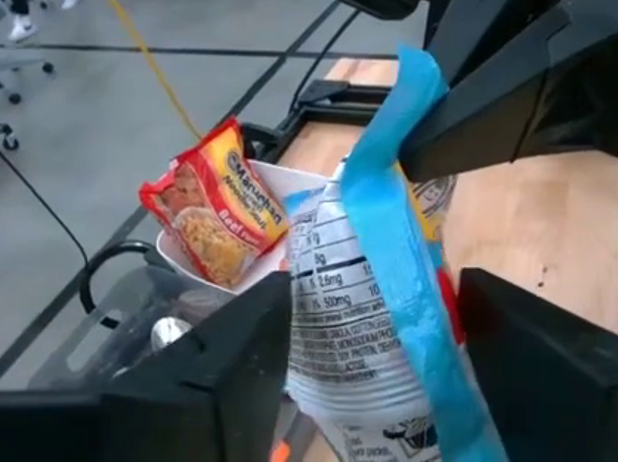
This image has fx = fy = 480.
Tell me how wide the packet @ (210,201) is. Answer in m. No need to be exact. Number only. 0.10
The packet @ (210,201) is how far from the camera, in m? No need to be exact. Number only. 0.44
